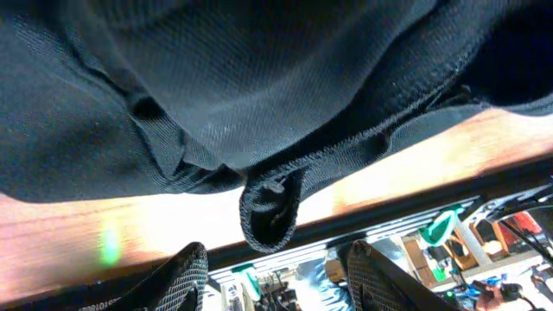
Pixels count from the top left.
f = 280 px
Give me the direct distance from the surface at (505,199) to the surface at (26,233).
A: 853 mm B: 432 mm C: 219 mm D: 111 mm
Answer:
B
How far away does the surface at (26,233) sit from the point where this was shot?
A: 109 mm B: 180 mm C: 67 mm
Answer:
B
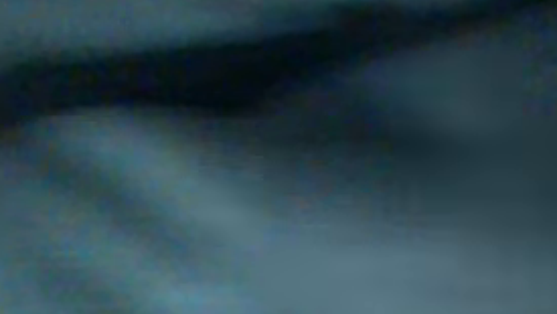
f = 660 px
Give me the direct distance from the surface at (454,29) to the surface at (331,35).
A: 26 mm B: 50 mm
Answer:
A
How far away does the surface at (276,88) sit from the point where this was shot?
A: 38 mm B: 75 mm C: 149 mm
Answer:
C
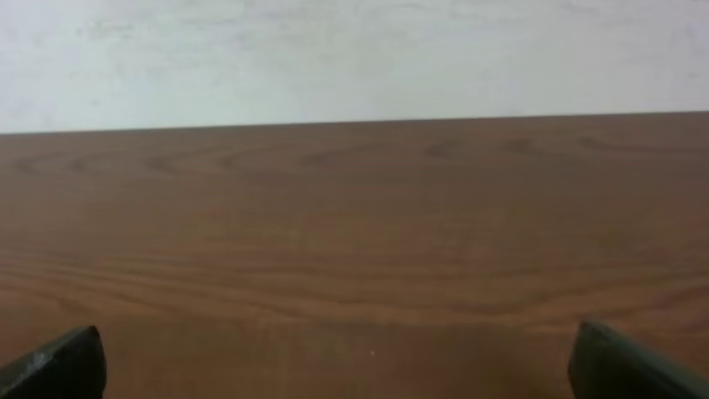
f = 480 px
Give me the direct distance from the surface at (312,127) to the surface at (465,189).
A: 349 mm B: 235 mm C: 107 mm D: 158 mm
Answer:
B
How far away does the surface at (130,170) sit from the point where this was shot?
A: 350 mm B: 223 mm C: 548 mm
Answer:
C
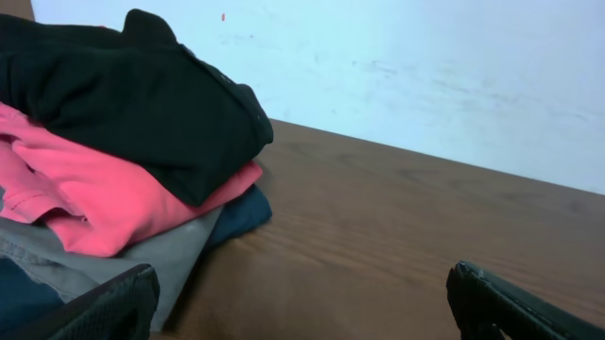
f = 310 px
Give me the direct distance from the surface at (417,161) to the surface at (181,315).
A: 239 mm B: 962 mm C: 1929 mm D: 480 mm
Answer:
D
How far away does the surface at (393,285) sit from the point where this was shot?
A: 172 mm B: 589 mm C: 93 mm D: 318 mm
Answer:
D
